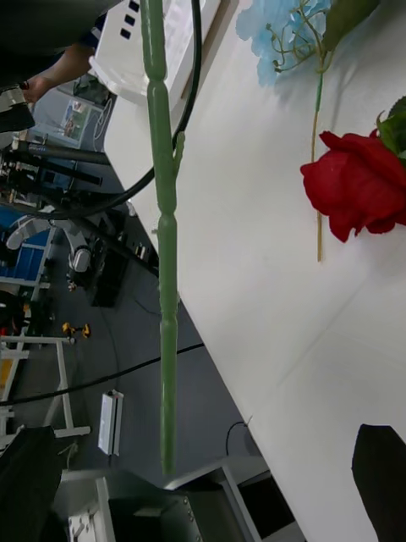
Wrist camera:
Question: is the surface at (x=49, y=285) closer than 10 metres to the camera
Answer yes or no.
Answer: Yes.

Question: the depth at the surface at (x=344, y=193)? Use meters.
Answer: 0.225

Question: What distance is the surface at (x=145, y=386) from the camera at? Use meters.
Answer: 2.103

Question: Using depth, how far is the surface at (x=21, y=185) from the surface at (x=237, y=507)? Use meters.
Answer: 1.178

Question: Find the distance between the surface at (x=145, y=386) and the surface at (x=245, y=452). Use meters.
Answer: 0.903

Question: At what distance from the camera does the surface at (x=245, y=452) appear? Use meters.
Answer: 1.372

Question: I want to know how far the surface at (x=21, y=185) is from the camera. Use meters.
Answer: 1.184

